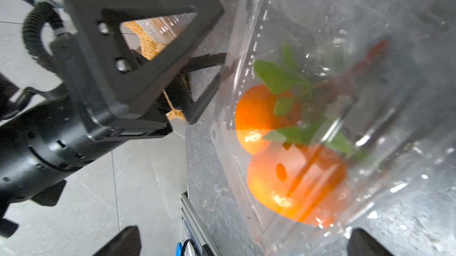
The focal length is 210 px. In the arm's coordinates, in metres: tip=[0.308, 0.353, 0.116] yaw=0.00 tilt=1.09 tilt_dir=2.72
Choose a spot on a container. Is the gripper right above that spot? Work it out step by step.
Container: pixel (393, 33)
Spot straight below the gripper: (378, 189)
Offset right in the picture ≈ 0.005 m
Offset up in the picture ≈ 0.094 m
Picture right, in the arm's axes = (cos(yaw), sin(yaw)) = (cos(0.00), sin(0.00)) = (1.000, 0.000)
Picture up, in the arm's axes = (-sin(yaw), cos(yaw)) = (0.000, 1.000)
Move = offset right · picture right + offset up · picture up = 0.005 · (1.000, 0.000) + 0.094 · (0.000, 1.000) = (0.005, 0.094) m
Goal = tip + move = (0.308, 0.353) + (0.005, 0.094) = (0.313, 0.447) m
Length of the move = √(0.005² + 0.094²) = 0.094 m
Lined up (within 0.02 m)? 0.094 ≥ 0.02, so no
